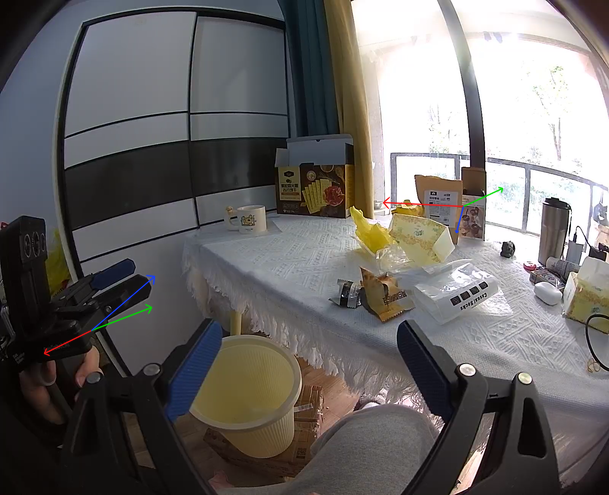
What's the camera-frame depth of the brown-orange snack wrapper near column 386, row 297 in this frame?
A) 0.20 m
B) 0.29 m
B)
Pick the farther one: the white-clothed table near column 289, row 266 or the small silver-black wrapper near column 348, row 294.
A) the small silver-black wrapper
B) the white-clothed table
B)
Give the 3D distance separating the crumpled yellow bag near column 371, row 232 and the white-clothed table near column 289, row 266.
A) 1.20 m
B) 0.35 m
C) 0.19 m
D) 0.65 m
C)
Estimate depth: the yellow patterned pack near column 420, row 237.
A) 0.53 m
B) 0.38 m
B)
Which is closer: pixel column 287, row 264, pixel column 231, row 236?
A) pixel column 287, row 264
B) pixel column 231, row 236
A)
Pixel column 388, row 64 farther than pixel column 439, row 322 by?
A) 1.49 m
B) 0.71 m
A)
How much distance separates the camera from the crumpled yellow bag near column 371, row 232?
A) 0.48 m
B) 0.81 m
A)
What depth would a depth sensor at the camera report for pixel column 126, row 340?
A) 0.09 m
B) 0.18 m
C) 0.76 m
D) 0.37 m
C)
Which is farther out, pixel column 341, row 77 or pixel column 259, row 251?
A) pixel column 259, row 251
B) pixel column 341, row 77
B)
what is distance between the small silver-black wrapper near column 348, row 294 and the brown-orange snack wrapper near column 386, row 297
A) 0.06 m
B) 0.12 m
A)
